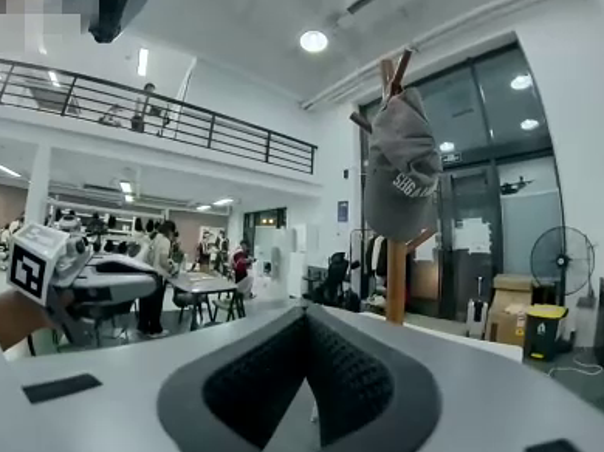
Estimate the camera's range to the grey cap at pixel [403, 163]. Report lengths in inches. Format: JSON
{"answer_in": 12.5}
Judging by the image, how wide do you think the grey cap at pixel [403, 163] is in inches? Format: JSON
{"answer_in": 4.3}
